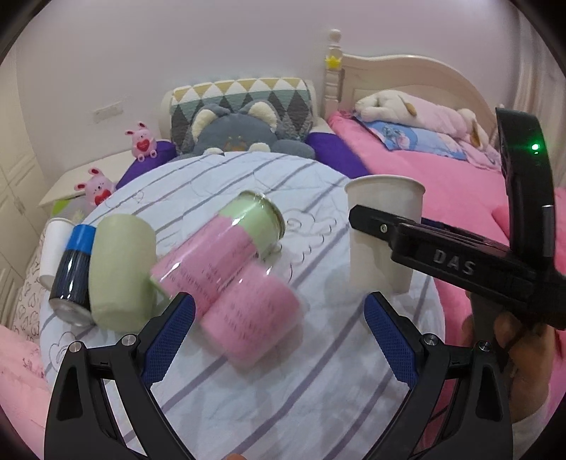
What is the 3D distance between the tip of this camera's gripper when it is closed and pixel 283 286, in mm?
21

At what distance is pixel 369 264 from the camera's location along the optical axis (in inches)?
5.67

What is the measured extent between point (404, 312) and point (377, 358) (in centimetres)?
5.8

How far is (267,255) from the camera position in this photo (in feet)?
0.783

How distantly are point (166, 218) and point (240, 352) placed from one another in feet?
0.738

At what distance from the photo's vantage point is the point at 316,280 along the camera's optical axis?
216 millimetres

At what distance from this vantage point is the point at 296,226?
27.0 centimetres

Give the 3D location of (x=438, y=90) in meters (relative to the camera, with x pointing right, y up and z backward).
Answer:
(1.019, 0.907, -0.862)

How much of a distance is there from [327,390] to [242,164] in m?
0.362

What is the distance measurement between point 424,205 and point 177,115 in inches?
40.86

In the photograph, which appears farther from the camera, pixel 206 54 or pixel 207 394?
pixel 206 54

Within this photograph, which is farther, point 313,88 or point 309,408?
point 313,88

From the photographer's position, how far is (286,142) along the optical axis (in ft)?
2.660

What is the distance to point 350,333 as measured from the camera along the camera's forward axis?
0.574 feet

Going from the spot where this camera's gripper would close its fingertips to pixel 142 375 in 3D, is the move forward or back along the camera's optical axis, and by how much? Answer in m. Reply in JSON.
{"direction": "back", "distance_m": 0.077}

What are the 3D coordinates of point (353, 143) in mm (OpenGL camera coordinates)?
(316, 376, -825)

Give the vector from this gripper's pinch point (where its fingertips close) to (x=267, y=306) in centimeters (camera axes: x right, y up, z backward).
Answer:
(-0.7, -1.6, -1.3)

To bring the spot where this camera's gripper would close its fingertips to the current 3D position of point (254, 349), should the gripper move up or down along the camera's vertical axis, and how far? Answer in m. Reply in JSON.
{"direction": "down", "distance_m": 0.047}

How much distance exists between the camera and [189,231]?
0.264 m

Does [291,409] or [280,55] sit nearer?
[291,409]

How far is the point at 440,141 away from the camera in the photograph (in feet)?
2.761

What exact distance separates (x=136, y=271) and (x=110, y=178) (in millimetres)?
1045

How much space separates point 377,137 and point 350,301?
89.6 centimetres

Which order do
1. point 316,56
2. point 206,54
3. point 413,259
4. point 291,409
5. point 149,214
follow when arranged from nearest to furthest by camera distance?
point 413,259 < point 291,409 < point 149,214 < point 206,54 < point 316,56

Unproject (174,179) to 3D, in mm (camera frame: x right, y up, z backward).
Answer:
(-183, 94, -346)

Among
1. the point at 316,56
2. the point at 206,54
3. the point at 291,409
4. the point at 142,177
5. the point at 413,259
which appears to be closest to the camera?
the point at 413,259

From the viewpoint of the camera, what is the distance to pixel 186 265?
6.20 inches
